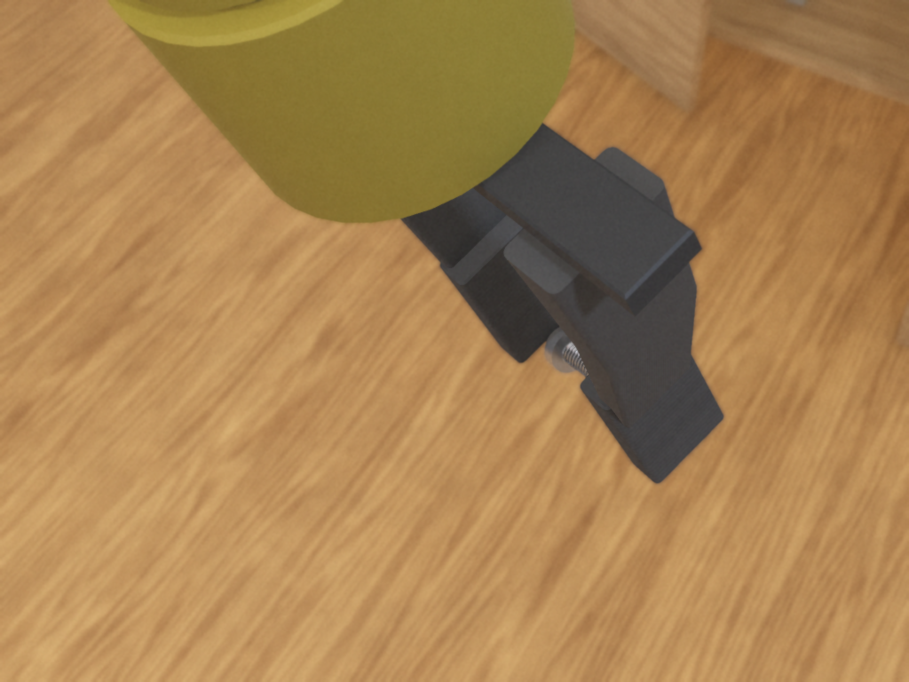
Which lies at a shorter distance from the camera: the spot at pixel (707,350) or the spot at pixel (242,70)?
the spot at pixel (242,70)
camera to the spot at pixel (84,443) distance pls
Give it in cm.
151.2 cm
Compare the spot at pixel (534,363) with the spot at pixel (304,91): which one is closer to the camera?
the spot at pixel (304,91)
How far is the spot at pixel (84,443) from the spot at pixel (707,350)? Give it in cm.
67.3 cm
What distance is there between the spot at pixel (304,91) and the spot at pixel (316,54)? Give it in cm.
0.7 cm
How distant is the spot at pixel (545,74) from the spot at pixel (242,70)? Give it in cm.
5.0 cm
